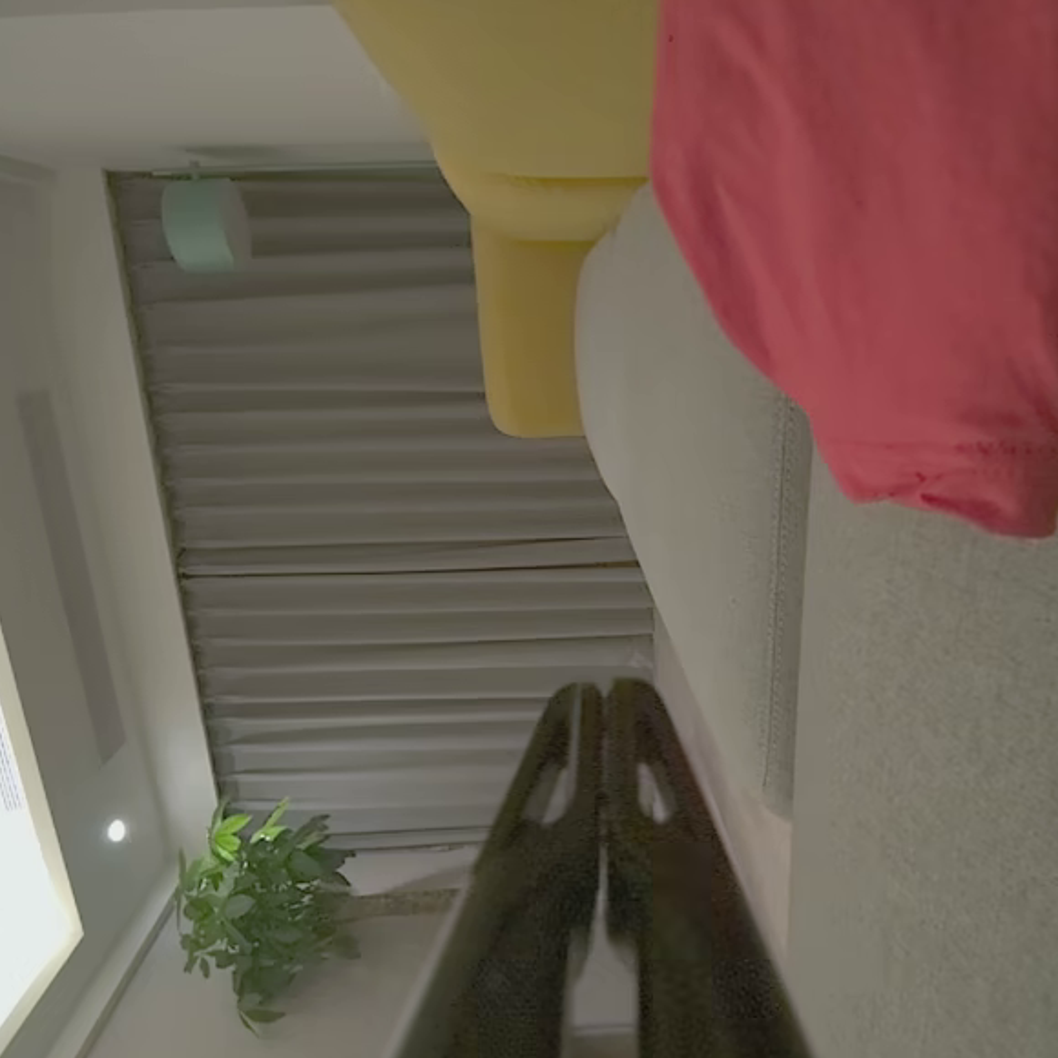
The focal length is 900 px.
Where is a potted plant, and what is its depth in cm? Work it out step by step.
Position in the image: (267, 887)
Edges: (187, 966), (333, 848)
Size in the image = sqrt((333 - 187)**2 + (966 - 848)**2) = 188 px
Actual size ~ 67.5 cm
Depth = focal length * actual size / size in the image = 900 * 67.5 / 188 = 323.1 cm
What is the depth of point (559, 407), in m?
2.943
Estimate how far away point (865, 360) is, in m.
0.204
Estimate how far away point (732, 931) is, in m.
0.070
